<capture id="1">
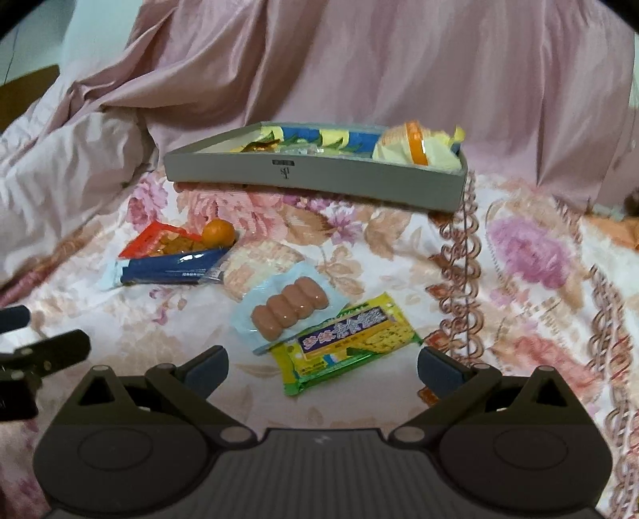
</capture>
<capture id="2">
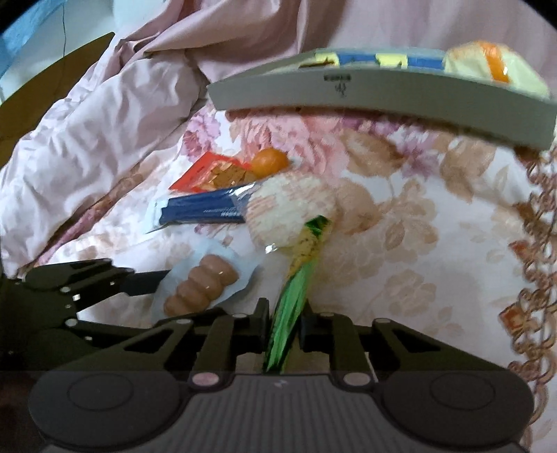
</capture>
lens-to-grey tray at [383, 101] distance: 162 millimeters
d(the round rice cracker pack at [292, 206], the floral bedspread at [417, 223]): 99 millimeters
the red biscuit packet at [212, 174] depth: 313 millimeters
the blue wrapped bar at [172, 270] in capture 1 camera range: 282 millimeters
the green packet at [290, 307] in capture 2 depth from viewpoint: 106 millimeters
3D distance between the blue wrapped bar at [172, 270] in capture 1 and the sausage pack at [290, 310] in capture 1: 143 millimeters
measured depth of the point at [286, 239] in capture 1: 319 millimeters
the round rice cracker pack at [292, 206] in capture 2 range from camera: 200 millimeters
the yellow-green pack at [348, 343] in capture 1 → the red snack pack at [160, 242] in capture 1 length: 280 millimeters
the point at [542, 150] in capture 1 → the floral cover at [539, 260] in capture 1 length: 434 millimeters
